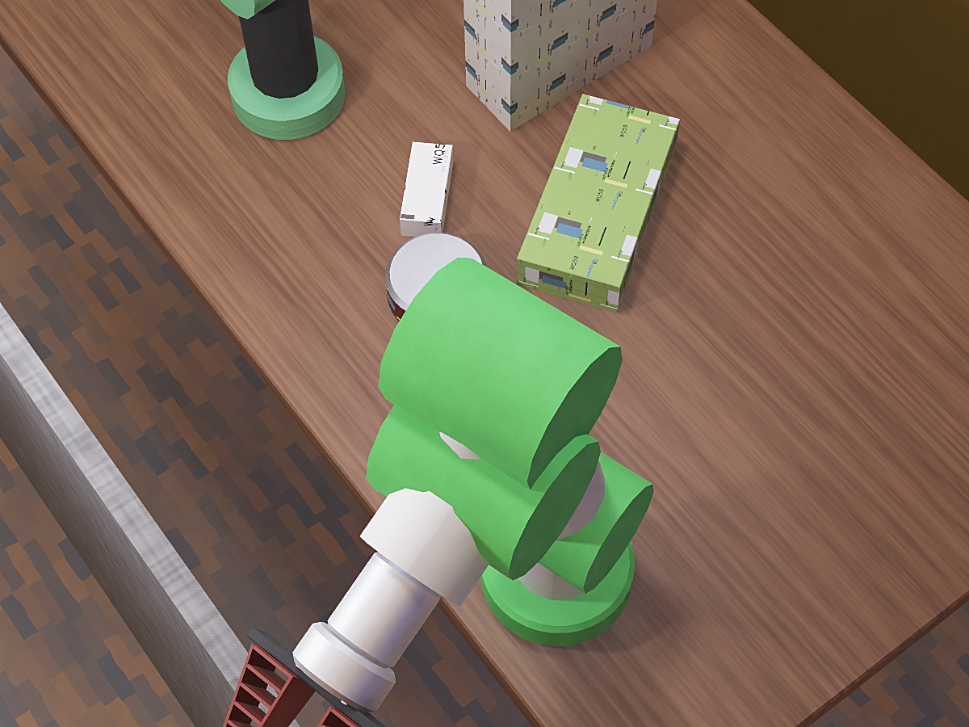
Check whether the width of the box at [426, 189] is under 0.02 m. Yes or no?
no
